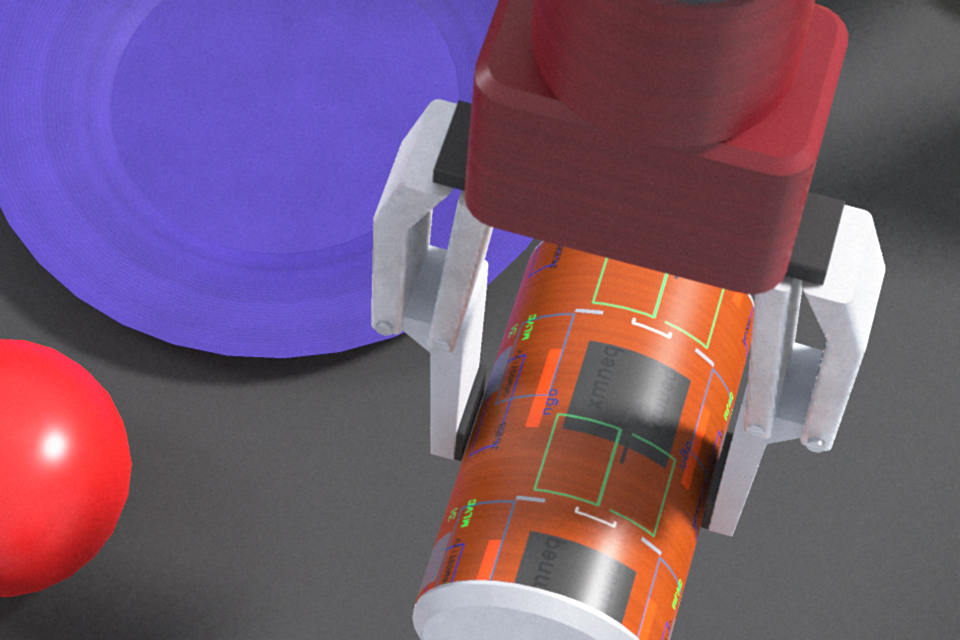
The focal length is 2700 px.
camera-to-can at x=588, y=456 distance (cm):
69
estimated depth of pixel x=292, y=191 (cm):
97
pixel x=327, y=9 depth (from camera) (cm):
100
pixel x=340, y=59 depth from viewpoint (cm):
99
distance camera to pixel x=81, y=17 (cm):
99
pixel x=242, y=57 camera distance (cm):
99
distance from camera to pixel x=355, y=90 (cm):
99
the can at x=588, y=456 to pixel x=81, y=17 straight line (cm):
37
